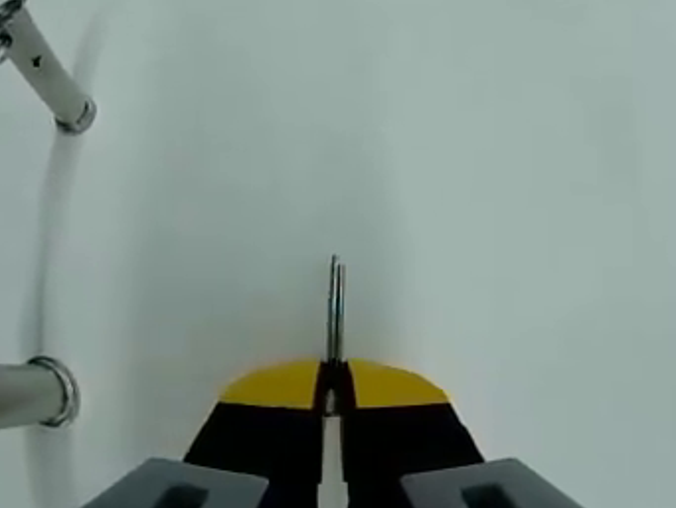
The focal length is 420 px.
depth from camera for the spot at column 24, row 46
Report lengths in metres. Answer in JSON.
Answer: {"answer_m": 0.088}
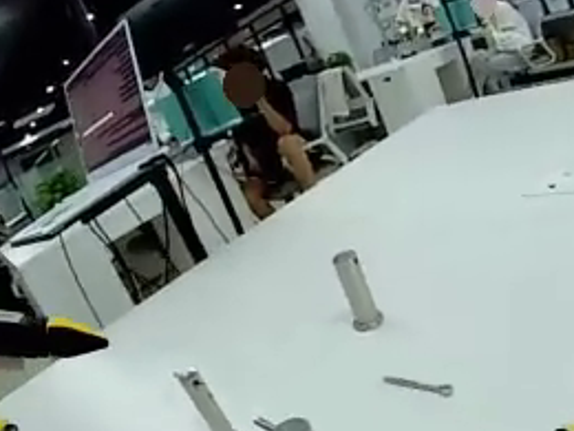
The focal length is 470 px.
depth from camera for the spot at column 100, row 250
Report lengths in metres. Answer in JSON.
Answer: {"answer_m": 1.896}
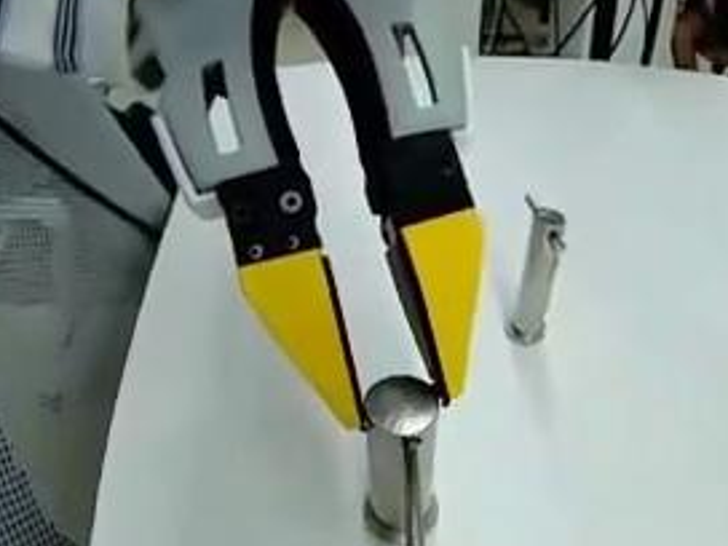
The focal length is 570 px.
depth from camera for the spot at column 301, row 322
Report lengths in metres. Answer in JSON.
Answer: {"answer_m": 0.133}
